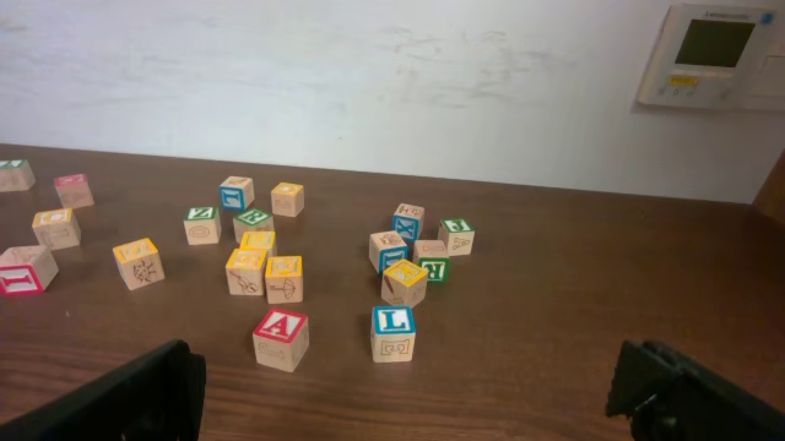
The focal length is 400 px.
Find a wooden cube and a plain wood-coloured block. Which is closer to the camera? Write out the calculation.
Wooden cube: at (282, 330), depth ≈ 28.6 cm
Plain wood-coloured block: at (55, 226), depth ≈ 39.3 cm
Depths: 28.6 < 39.3
Closer: wooden cube
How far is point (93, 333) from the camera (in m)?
0.309
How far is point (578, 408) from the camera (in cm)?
28.2
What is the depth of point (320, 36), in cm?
54.0
